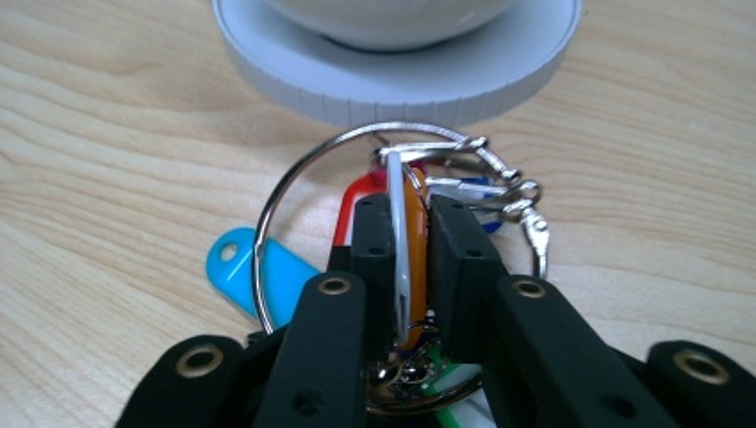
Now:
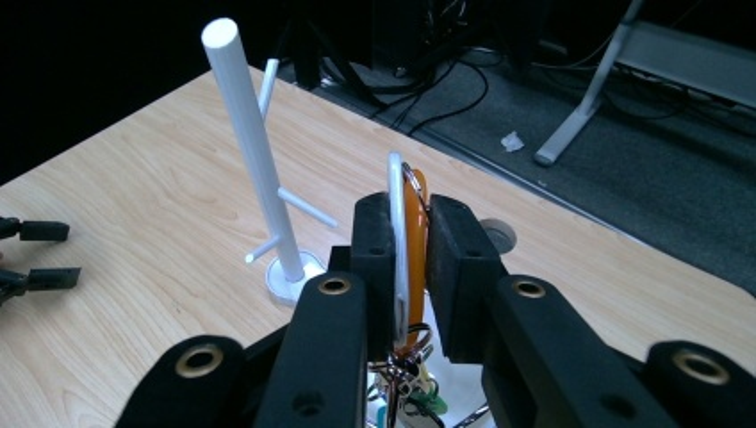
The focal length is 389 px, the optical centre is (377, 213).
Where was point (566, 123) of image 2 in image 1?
out of view
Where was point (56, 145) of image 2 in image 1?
out of view
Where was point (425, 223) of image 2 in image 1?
moved
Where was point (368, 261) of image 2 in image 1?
on the gripper
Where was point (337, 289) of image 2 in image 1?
on the gripper
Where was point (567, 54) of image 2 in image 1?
out of view
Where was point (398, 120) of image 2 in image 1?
out of view
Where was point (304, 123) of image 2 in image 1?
out of view
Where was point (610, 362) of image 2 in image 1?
on the gripper
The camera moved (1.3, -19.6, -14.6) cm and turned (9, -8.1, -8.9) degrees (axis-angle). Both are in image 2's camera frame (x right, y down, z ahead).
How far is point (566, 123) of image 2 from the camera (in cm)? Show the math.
Match in image 1: out of view, so can't triangulate
Depth: about 147.6 cm
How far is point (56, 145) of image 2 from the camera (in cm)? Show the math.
Match in image 1: out of view, so can't triangulate
Depth: about 96.1 cm
